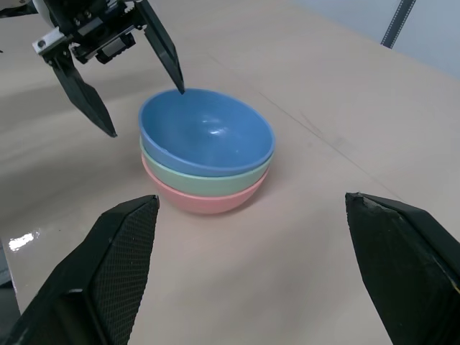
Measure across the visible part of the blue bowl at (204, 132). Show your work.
Physical size: about 13.1 cm
Edges: (141, 132), (272, 132)
Size in the image = 272 - 141 = 131 px
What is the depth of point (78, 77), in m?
0.22
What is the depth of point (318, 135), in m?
0.41
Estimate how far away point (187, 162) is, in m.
0.24
